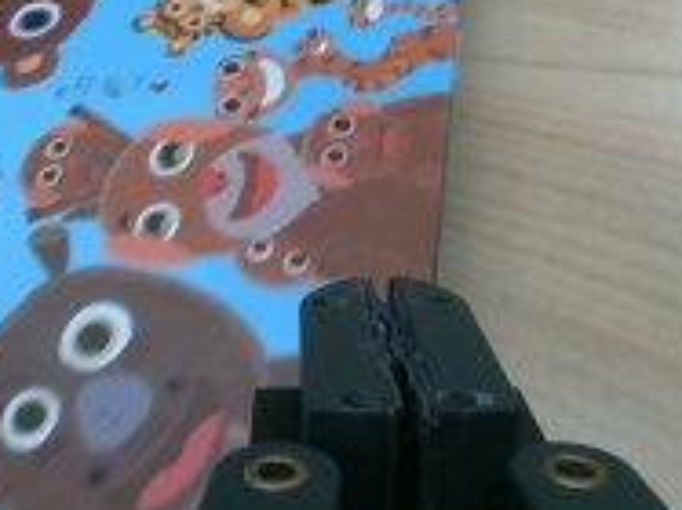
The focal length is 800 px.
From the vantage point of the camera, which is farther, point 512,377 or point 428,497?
point 512,377

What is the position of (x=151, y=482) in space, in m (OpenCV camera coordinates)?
(-0.023, 0.027, 0.093)

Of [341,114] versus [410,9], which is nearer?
[341,114]

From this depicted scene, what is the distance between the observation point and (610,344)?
0.453ft

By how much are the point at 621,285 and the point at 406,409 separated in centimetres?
7.9

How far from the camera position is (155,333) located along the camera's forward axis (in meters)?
0.109

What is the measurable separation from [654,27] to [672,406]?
0.294 feet

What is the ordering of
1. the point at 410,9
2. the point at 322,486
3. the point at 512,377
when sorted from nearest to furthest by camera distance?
the point at 322,486 → the point at 512,377 → the point at 410,9

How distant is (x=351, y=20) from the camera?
0.165 meters

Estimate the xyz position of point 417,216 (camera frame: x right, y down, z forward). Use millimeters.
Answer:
(12, -6, 122)

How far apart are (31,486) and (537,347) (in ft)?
0.282

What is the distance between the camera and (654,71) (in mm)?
171

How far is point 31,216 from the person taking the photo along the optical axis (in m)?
0.136

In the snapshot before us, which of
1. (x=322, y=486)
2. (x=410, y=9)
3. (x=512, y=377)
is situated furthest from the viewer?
(x=410, y=9)

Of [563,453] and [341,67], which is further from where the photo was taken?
[341,67]

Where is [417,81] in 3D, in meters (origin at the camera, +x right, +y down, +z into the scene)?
(0.014, -0.032, 0.148)

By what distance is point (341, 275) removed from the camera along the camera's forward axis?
0.114 metres

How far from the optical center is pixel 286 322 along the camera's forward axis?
0.354 feet

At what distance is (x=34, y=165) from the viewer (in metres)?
0.143

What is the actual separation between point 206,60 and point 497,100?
0.062 meters

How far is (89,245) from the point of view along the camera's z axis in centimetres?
12.5

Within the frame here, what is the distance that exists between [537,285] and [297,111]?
0.054 meters

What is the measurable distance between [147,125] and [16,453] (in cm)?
6.4
